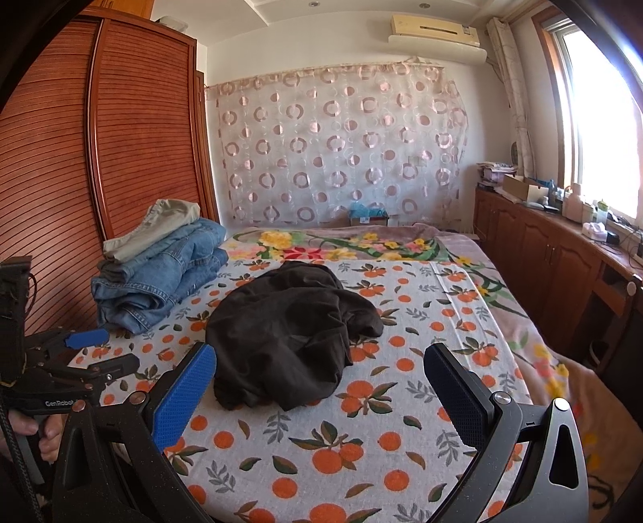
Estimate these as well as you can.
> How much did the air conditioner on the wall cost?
Can't tell from the photo.
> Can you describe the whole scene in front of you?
You are in a bedroom, facing a bed covered with a fruit-and-leaf print sheet, with a crumpled dark garment in the middle and a stack of folded clothes to the left. A reddish-brown wardrobe with slatted doors stands on the left, and wooden cabinets run beneath a bright window on the right. A patterned curtain hangs on the back wall, with an air conditioner above it.
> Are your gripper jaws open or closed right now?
Open.
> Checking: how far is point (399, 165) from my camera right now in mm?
approximately 1844 mm
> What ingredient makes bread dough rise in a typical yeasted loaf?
Yeast.
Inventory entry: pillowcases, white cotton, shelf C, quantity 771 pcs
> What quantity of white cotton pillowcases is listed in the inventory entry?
771 pcs
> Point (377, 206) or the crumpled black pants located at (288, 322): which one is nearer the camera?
the crumpled black pants located at (288, 322)
